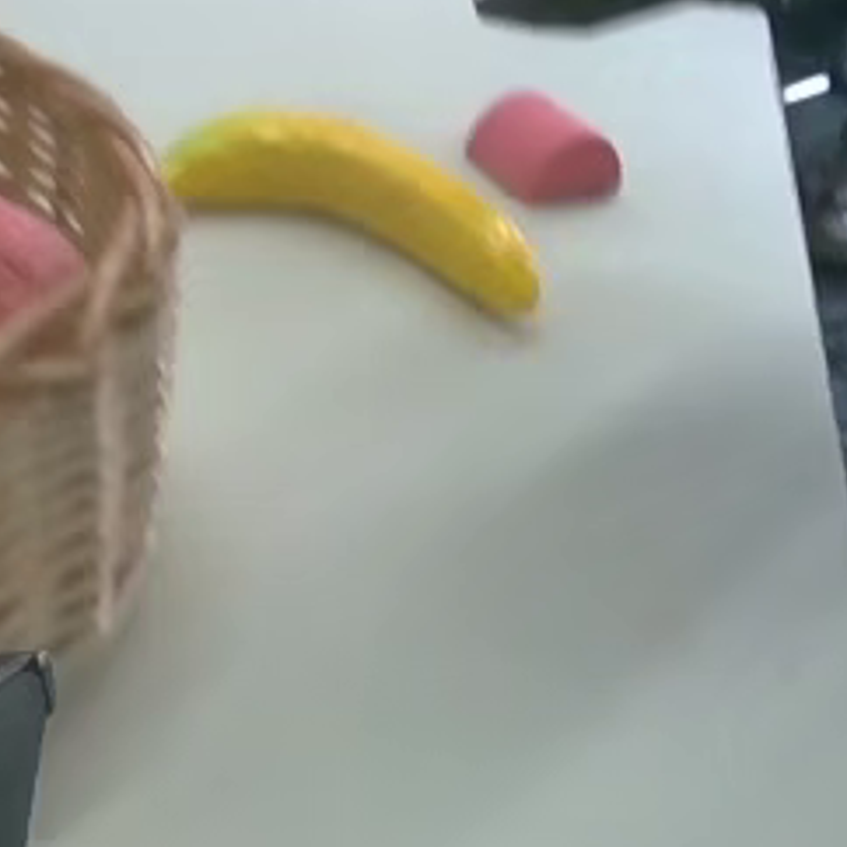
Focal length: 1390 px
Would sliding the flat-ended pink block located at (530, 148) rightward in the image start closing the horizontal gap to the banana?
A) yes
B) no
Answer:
B
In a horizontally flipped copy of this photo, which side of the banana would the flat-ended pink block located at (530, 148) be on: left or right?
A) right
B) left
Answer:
B
